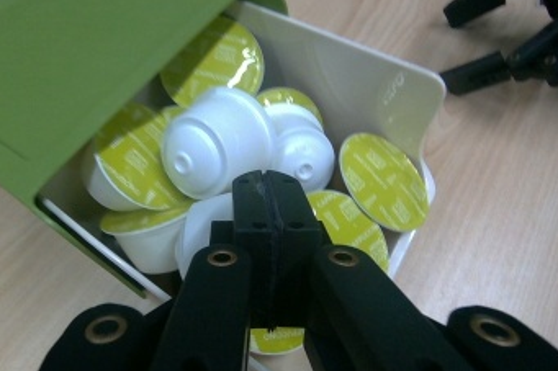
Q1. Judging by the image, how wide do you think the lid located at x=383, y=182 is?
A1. Around 5.2 centimetres across.

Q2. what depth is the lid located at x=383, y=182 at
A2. 17.1 centimetres.

